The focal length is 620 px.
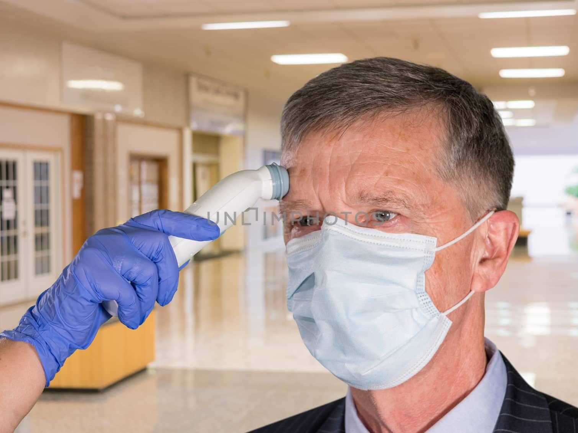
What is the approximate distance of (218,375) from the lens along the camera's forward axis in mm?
5177

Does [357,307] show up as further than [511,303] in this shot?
No

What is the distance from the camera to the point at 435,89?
4.47 ft

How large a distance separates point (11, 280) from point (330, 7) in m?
5.91

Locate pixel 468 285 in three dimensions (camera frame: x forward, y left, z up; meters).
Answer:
(1.40, -0.41, -0.16)

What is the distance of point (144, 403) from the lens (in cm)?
464

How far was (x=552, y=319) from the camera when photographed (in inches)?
281

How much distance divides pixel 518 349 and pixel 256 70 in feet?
27.6

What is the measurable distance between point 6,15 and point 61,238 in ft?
11.6

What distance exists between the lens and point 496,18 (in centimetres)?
824

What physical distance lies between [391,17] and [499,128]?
7036 mm

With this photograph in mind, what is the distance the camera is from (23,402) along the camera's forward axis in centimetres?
101

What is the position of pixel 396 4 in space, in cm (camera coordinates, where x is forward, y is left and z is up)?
(771, -134, 263)

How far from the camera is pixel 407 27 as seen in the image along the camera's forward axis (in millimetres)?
8697

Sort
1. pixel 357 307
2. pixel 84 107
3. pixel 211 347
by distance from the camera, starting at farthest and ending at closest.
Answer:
pixel 84 107, pixel 211 347, pixel 357 307

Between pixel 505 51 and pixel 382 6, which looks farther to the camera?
pixel 505 51

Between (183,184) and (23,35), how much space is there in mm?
5054

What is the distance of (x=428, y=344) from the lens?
134cm

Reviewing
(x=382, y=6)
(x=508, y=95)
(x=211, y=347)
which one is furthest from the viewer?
(x=508, y=95)

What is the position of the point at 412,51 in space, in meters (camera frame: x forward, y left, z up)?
(10.24, -2.04, 2.73)

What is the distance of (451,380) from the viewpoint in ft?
4.49

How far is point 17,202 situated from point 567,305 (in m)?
7.75

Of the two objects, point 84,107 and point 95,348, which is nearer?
point 95,348
